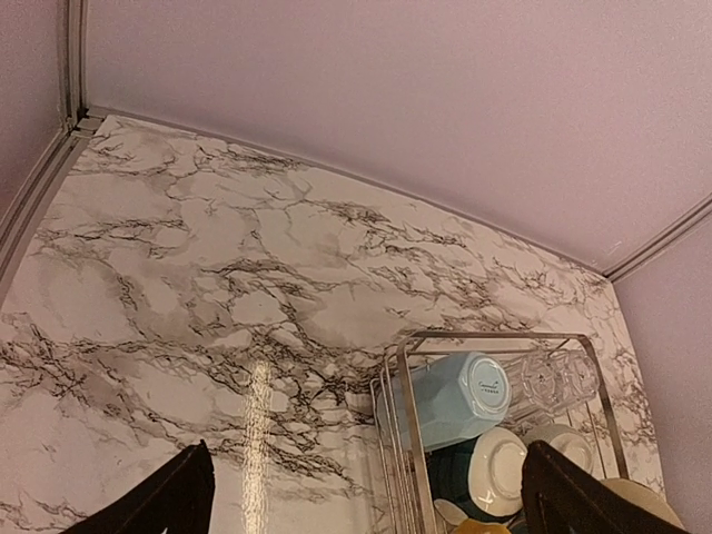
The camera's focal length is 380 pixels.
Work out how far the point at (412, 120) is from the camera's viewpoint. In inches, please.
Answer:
19.5 in
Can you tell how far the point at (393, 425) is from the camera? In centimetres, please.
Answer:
31.1 cm
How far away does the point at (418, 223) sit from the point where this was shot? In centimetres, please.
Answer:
56.8 cm
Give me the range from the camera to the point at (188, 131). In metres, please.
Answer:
0.457 m
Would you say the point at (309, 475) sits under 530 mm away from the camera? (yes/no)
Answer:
yes
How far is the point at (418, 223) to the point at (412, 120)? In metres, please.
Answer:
0.156 m
